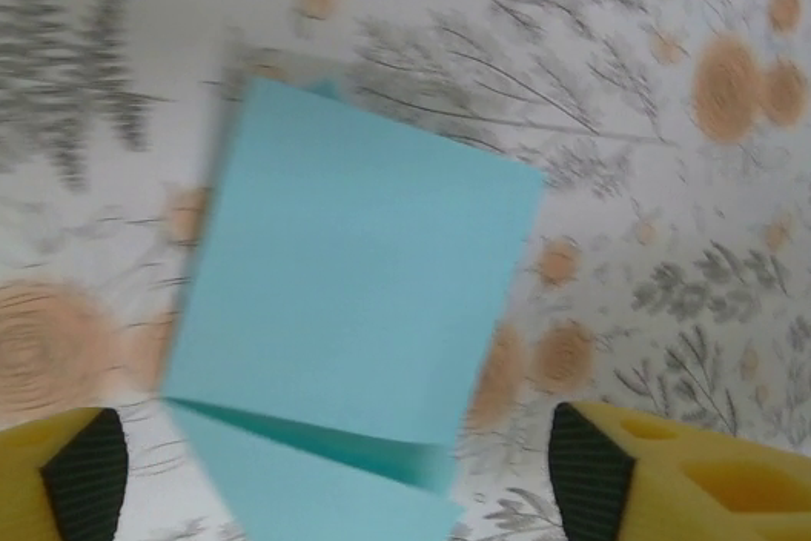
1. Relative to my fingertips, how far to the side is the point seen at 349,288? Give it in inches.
About 0.2 in to the right.
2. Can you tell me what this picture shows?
It shows a light blue, paper-like folded item on a white surface printed with plants and round spots, with yellow and black gripper fingers at the lower corners.
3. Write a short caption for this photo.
Folded light blue paper rests on a botanical-print surface between two yellow gripper fingers.
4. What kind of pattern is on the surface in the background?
Grey plant sprigs and orange-tan round spots
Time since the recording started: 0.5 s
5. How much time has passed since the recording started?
0.5 s
